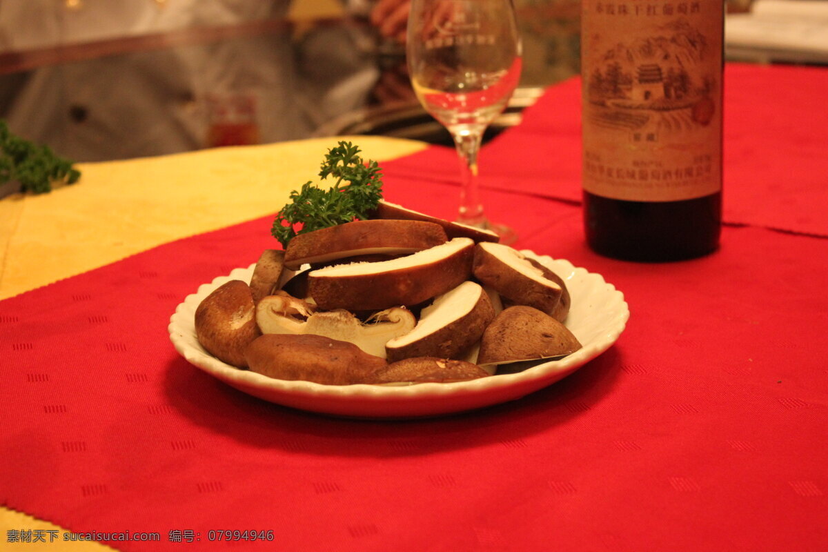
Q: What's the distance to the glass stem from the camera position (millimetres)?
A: 792mm
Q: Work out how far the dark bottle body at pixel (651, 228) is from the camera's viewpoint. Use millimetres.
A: 726mm
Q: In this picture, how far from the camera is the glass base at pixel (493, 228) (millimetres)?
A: 812mm
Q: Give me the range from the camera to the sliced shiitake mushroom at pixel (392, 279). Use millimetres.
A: 556mm
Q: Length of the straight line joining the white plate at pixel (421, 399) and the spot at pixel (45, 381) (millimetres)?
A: 188mm
